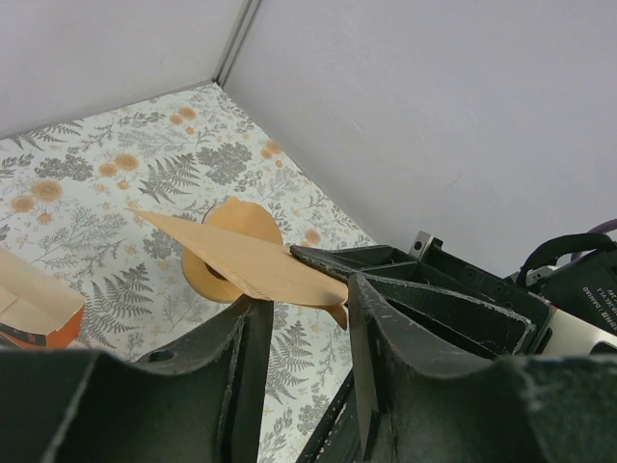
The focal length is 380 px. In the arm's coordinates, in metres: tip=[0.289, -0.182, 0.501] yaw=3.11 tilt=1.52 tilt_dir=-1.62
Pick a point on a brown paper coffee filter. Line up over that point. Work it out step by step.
Brown paper coffee filter: at (260, 267)
Spot straight below the gripper: (137, 447)
Error right in the image ≈ -0.017 m (measured in the arm's xy plane; from this camera angle, the point appears right of the landing spot)
Error up in the image ≈ 0.006 m
Image right, in the arm's axes = (cos(yaw), sin(yaw)) = (cos(3.11), sin(3.11)) = (-1.000, 0.032)
Image up, in the arm's axes = (-sin(yaw), cos(yaw)) = (-0.032, -1.000)
Move = error right × image right + error up × image up = -0.017 × (-1.000, 0.032) + 0.006 × (-0.032, -1.000) = (0.017, -0.007) m
New position = tip + move = (0.289, -0.182) + (0.017, -0.007) = (0.306, -0.189) m
Length of the move = √(0.017² + (-0.007)²) = 0.018 m
Lined up to begin with (within 0.02 m)? 0.018 < 0.02, so yes
